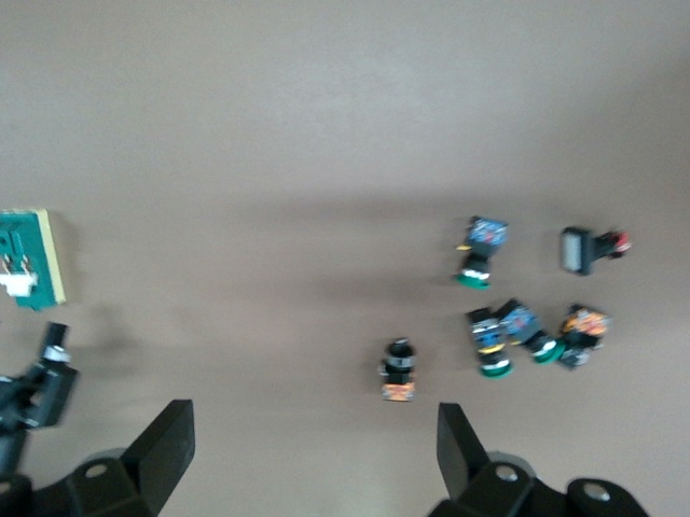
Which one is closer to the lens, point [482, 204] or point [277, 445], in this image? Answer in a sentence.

The nearer one is point [482, 204].

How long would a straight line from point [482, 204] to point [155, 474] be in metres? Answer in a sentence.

They're about 0.427m apart.

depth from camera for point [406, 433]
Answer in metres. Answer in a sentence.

Its depth is about 0.561m.

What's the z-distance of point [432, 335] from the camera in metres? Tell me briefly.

About 0.519m.

